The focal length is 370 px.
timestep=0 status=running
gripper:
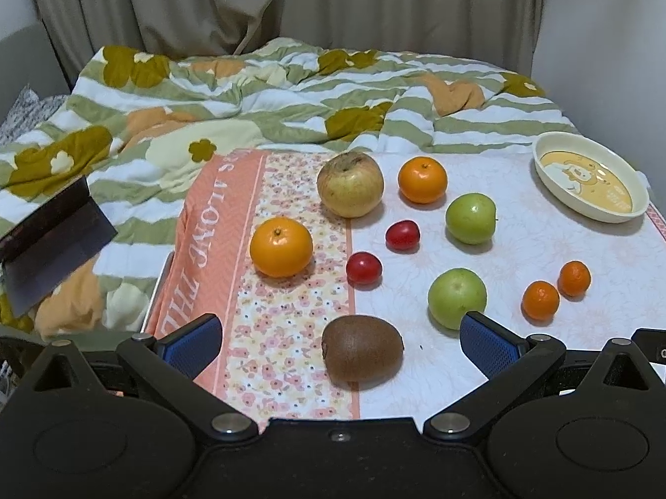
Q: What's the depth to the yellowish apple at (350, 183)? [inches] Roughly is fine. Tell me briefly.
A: Maybe 15 inches.
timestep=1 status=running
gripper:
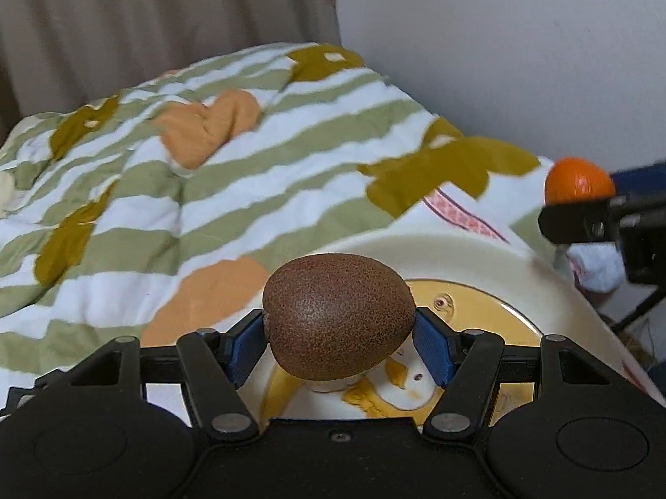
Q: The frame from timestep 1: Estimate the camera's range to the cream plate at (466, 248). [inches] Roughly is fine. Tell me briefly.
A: 8 inches.
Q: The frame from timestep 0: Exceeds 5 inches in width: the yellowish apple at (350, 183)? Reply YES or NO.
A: NO.
